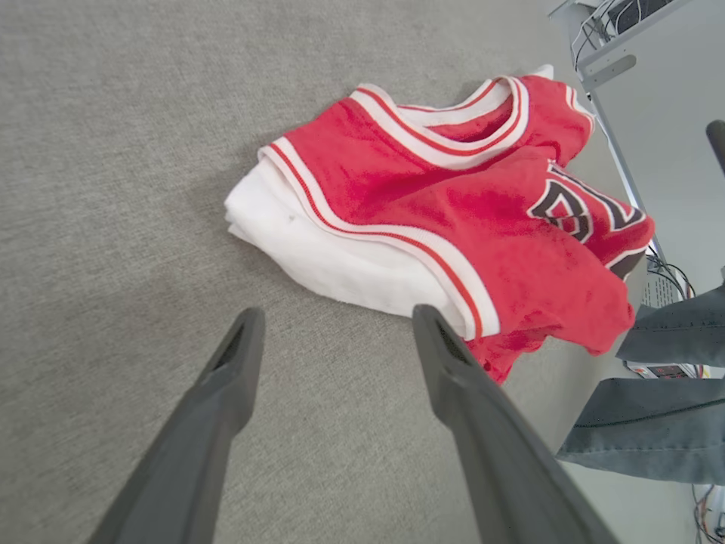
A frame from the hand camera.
between pixel x=474, y=405 and pixel x=249, y=44 which is further from camera Answer: Pixel x=249, y=44
How far away from the viewer does pixel x=467, y=313 sit? Answer: Approximately 17.4 cm
Which of pixel x=165, y=249 and pixel x=560, y=301 is at the greater distance from the camera? Answer: Pixel x=560, y=301
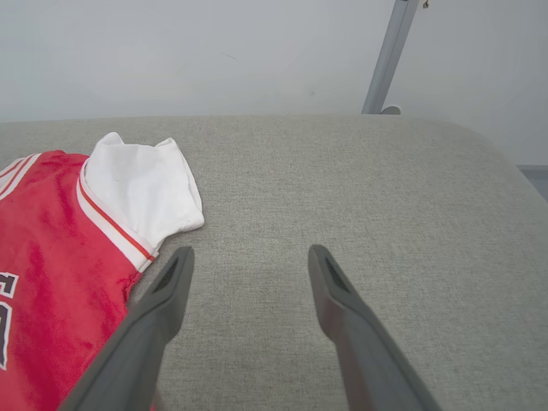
between pixel x=499, y=271 and pixel x=331, y=309 which is further from camera Answer: Pixel x=499, y=271
How far away from the viewer does pixel x=58, y=298 sit? Answer: Approximately 17.6 cm
Which of pixel x=333, y=373 and pixel x=427, y=97 is at the greater distance from the camera? Answer: Pixel x=427, y=97
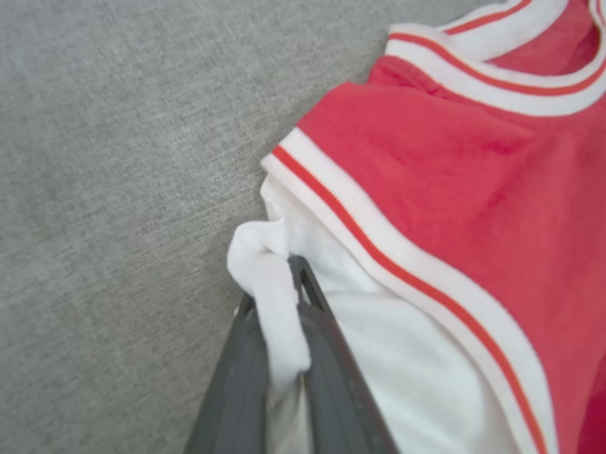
between pixel x=21, y=240 and pixel x=480, y=41 which is further from camera Answer: Pixel x=480, y=41
How far away from the viewer does pixel x=293, y=185 sit? Answer: Approximately 10.3 cm
Which of pixel x=18, y=156 and pixel x=285, y=32 is at the greater distance from the camera? Answer: Pixel x=285, y=32
